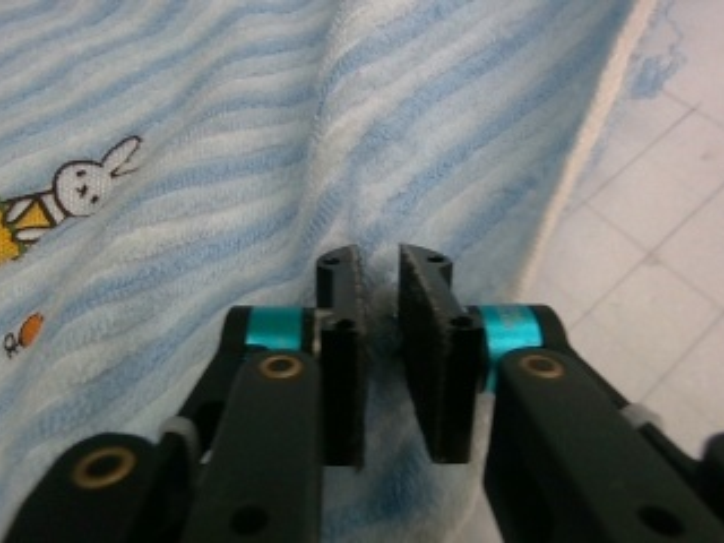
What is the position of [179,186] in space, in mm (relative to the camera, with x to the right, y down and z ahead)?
(-42, -20, 110)

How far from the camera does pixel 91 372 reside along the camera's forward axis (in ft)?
0.298

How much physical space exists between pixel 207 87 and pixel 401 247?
0.087m

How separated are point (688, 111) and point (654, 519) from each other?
128 millimetres

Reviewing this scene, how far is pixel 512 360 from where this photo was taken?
7.0cm

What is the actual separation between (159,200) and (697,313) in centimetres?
12.3

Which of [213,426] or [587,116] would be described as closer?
[213,426]

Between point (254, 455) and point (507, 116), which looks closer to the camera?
point (254, 455)

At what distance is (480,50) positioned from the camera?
5.57 inches

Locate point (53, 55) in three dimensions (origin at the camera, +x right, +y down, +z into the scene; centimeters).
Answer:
(-10.0, -7.0, 15.1)

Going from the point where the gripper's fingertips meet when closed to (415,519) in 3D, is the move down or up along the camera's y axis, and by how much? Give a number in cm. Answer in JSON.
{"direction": "down", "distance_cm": 3.3}

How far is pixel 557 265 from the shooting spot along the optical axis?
4.49 inches

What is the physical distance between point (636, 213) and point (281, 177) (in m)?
0.087

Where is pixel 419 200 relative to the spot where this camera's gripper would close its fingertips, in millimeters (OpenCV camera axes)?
(12, -25, 1)

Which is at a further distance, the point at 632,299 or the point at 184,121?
the point at 184,121

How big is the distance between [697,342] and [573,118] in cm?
6.2

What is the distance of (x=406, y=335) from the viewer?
93 mm

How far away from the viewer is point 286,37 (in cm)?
15.3

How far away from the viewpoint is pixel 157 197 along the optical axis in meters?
0.108

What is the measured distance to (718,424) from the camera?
10.3 centimetres

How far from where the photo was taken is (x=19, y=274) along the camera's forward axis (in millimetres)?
119

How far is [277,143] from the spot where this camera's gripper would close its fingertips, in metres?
0.047

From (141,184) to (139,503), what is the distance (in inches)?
3.36

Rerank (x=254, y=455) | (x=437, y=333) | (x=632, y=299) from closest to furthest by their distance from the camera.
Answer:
(x=254, y=455), (x=437, y=333), (x=632, y=299)

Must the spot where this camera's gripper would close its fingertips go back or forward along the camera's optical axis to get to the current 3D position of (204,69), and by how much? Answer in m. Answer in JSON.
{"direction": "forward", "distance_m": 0.036}

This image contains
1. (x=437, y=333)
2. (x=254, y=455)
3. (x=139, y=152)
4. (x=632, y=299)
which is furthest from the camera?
(x=139, y=152)

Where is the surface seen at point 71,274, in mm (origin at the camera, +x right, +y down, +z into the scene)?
(-61, 1, 99)
